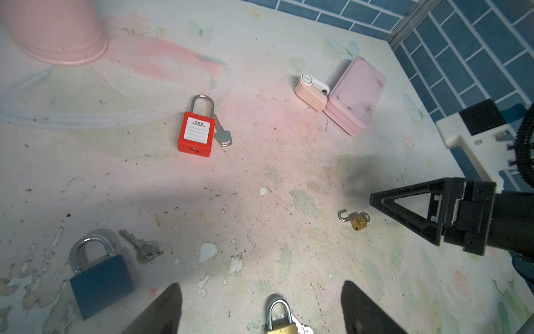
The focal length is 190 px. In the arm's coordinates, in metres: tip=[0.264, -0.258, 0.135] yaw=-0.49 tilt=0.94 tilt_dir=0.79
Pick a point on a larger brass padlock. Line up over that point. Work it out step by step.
Larger brass padlock: pixel (279, 318)
Spot straight below the gripper: (215, 281)
Offset right in the picture ≈ 0.073 m
Offset up in the picture ≈ -0.036 m
Picture right, in the arm's axes = (cos(yaw), sin(yaw)) = (cos(-0.49), sin(-0.49)) = (0.882, -0.471)
Picture up, in the arm's axes = (-sin(yaw), cos(yaw)) = (0.471, 0.882)
Move = offset right × picture right + offset up × picture up = 0.073 × (0.882, -0.471) + (-0.036) × (0.471, 0.882) = (0.047, -0.066) m
New position = tip + move = (0.264, -0.258) + (0.047, -0.066) = (0.311, -0.324) m
Distance to move = √(0.047² + (-0.066)²) = 0.081 m
Lined up already (within 0.02 m)? 0.081 ≥ 0.02, so no
